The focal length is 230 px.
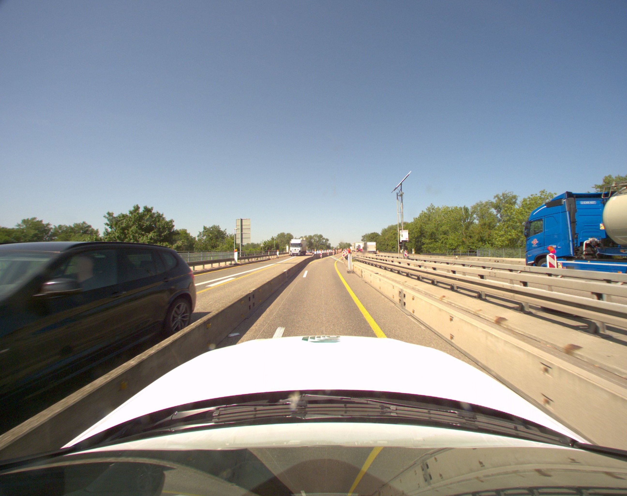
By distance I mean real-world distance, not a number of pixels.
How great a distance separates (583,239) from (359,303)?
34.4 ft

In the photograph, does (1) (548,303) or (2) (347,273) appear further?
(2) (347,273)

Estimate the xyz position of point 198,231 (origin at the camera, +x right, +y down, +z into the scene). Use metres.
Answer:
(-24.15, -2.99, 47.44)

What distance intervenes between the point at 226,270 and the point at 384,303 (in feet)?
46.0

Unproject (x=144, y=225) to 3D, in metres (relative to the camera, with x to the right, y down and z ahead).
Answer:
(-17.90, -2.19, 24.22)

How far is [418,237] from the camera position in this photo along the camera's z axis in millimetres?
61436

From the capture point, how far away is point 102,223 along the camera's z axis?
78.4 feet

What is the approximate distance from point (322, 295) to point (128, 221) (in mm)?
26382

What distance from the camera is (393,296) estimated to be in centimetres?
650

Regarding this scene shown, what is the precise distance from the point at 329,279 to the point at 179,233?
22.6 m

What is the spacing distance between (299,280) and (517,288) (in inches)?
329

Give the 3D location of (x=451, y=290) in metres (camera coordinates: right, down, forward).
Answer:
(4.33, 1.41, 7.64)

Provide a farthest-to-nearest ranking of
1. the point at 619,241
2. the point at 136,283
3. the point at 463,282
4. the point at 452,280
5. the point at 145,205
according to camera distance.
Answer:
1. the point at 145,205
2. the point at 619,241
3. the point at 452,280
4. the point at 463,282
5. the point at 136,283

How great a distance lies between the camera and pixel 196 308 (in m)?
4.74

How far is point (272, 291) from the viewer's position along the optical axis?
313 inches

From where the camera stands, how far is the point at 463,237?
140 ft

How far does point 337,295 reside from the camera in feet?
25.0

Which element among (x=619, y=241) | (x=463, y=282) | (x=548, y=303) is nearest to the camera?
(x=548, y=303)

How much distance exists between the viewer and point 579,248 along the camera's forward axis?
9896 millimetres

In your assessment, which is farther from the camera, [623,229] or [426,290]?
[623,229]

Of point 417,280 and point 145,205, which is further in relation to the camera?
point 145,205

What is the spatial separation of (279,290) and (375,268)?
916 cm

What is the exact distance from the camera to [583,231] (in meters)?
9.69
